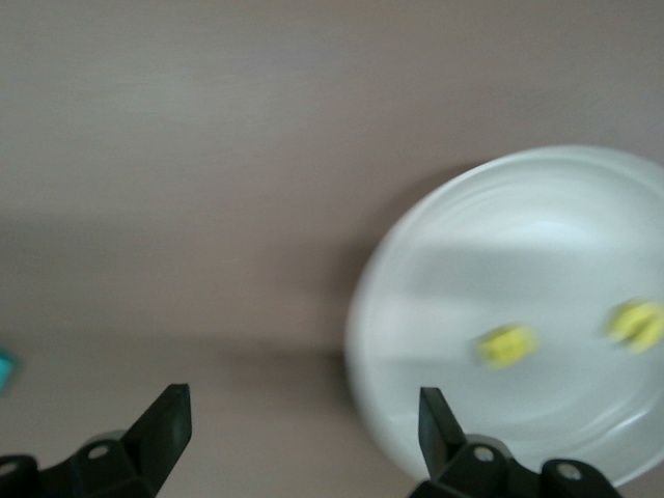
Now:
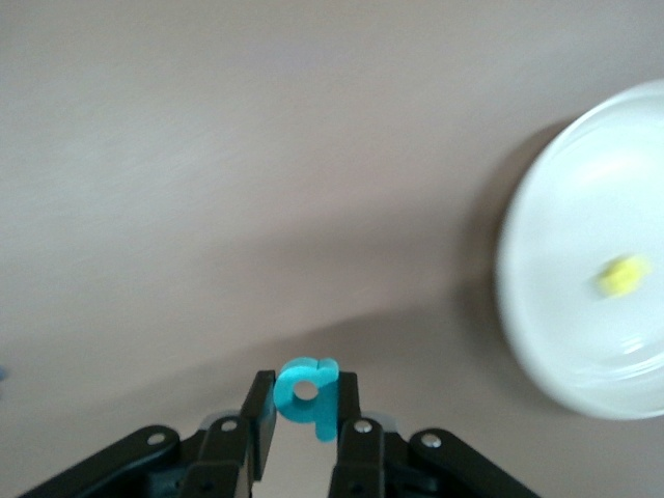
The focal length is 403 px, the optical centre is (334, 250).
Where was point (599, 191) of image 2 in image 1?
[508, 249]
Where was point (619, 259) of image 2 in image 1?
[507, 327]
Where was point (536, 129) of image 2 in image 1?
[463, 160]
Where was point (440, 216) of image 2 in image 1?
[327, 214]
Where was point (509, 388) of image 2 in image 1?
[347, 414]
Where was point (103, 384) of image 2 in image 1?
out of view
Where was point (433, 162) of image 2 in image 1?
[337, 157]
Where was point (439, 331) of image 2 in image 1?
[291, 329]
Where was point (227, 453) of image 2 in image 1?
on the gripper
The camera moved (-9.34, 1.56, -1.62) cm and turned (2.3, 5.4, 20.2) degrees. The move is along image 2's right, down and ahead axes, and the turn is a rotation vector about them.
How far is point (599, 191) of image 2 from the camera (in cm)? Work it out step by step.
In image 1: (508, 249)
Lens distortion: small
Without the rotation = (508, 249) rotated by (-2.3, -5.4, -20.2) degrees = (457, 213)
Parallax in x = 457 − 599 = -142 px
Pixels from centre = 457 − 334 = 123 px
Depth = (focal length × move right − pixels from centre × move ahead) / parallax = (403 × (-9.34) − 123 × (-1.62)) / (-142) = (-3764.02 − (-199.26)) / (-142) = -3564.76 / (-142) = 25.1 cm
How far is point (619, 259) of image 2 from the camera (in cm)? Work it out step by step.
In image 1: (507, 327)
Lens distortion: small
Without the rotation = (507, 327) rotated by (-2.3, -5.4, -20.2) degrees = (483, 284)
Parallax in x = 483 − 619 = -136 px
Pixels from centre = 483 − 334 = 149 px
Depth = (focal length × move right − pixels from centre × move ahead) / parallax = (403 × (-9.34) − 149 × (-1.62)) / (-136) = (-3764.02 − (-241.38)) / (-136) = -3522.64 / (-136) = 25.9 cm
